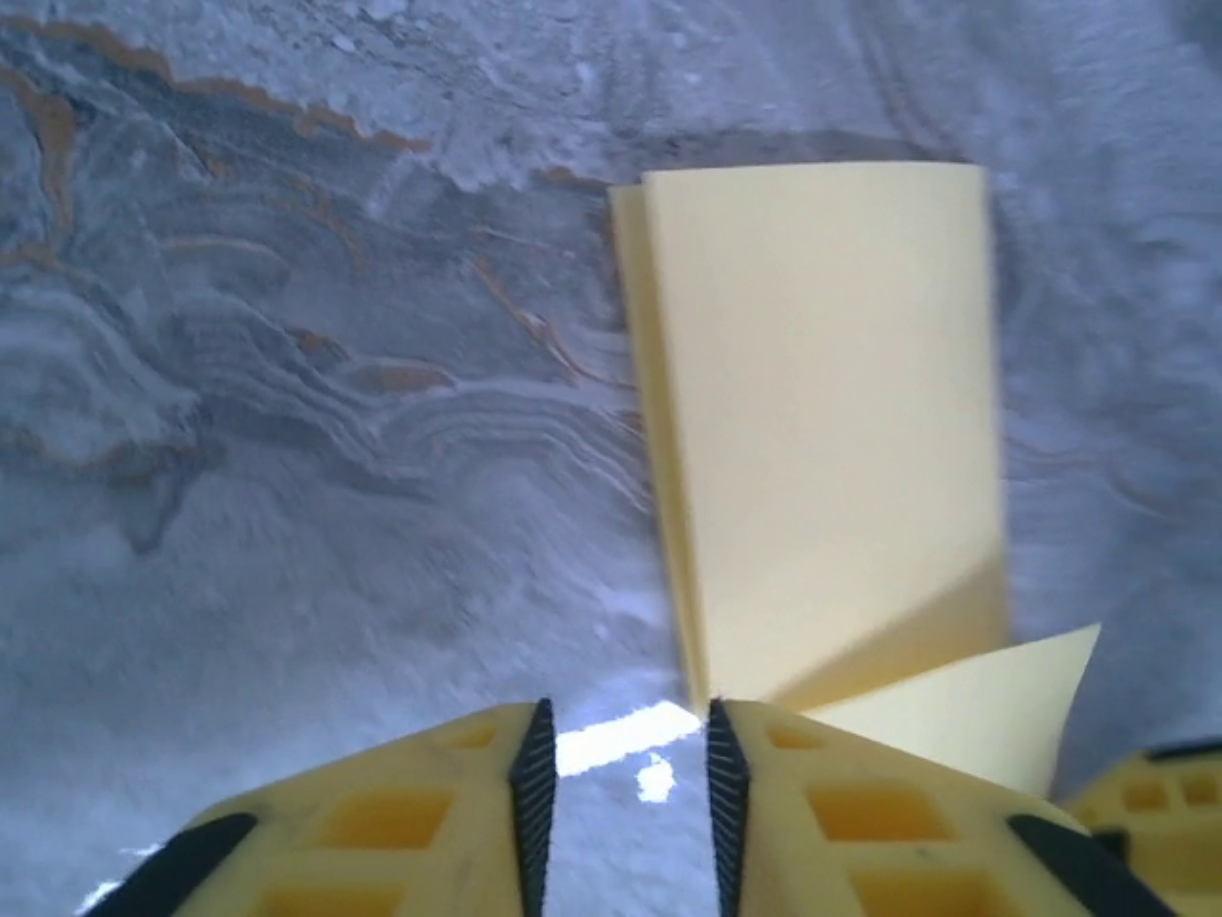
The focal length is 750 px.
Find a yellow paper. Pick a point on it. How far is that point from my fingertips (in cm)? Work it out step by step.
Where the fingertips would meet: pixel (630, 741), depth ≈ 9.3 cm
Yellow paper: pixel (812, 316), depth ≈ 15.3 cm
Ahead = object depth − fingertip depth = 15.3 − 9.3 = 6.0 cm
Right of the fingertips ≈ 3.8 cm
Down from the fingertips ≈ -6.4 cm
Total distance = √(ahead² + right² + down²) = √(6.0² + 3.8² + (-6.4)²) = 9.6 cm
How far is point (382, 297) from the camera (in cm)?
11.5
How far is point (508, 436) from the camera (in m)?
0.126
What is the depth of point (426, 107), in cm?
11.6
